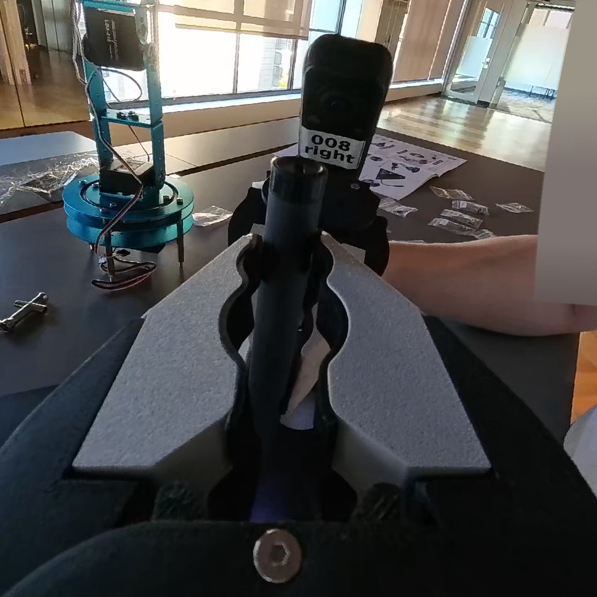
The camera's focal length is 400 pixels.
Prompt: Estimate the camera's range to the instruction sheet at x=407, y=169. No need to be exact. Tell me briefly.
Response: Approximately 33 in.

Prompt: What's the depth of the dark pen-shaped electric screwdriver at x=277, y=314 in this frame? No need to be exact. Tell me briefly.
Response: About 5 in.

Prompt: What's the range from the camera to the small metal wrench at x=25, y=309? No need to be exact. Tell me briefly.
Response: It's 13 in away.

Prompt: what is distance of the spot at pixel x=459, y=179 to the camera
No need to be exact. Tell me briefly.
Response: Its depth is about 33 in.

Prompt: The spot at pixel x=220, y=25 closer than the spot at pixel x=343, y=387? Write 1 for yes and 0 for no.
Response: 0

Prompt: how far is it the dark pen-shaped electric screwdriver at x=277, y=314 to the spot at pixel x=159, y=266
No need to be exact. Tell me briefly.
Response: About 13 in.

